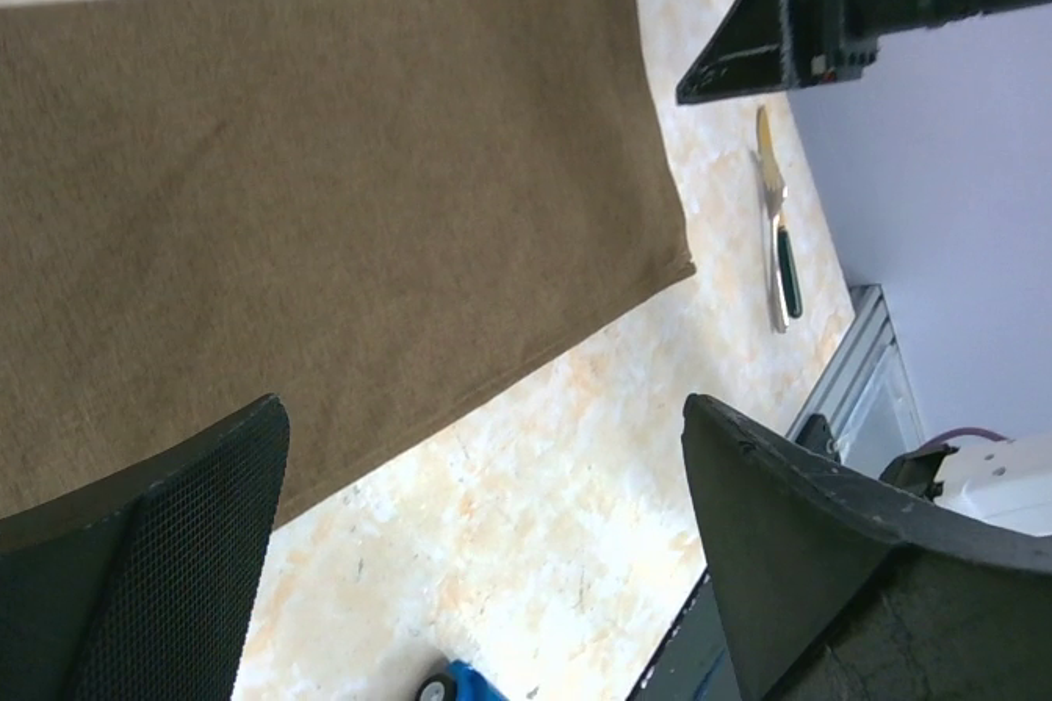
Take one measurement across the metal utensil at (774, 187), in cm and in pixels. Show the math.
True span ≈ 19.3 cm
Edges: (766, 111), (789, 318)
Apparent span = √((789 - 766)² + (318 - 111)²) = 208 px
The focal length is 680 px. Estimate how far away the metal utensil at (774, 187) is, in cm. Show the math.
Depth = focal length × true span / apparent span = 680 × 19.3 / 208 = 63.1 cm
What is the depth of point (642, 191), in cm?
50.3
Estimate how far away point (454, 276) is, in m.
0.39
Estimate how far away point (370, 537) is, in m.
0.35
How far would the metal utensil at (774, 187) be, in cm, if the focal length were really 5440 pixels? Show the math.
Depth = focal length × true span / apparent span = 5440 × 19.3 / 208 = 504.8 cm
